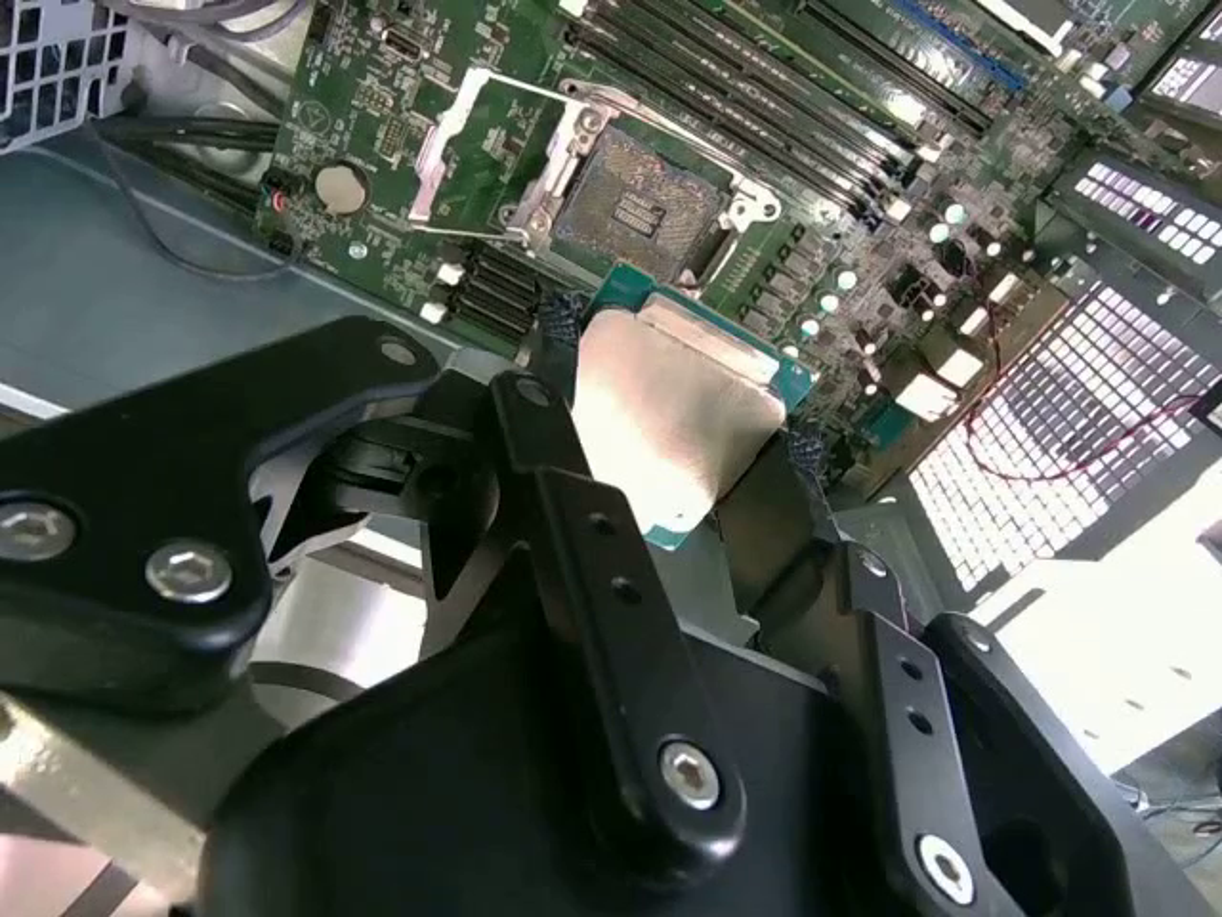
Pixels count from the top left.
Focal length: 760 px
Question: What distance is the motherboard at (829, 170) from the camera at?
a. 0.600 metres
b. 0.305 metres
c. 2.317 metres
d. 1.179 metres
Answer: b

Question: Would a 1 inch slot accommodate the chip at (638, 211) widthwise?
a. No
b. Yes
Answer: a

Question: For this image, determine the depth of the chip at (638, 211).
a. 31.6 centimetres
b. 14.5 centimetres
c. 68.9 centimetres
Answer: a

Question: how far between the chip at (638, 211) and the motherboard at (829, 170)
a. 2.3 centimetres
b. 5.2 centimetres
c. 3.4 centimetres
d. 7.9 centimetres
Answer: d

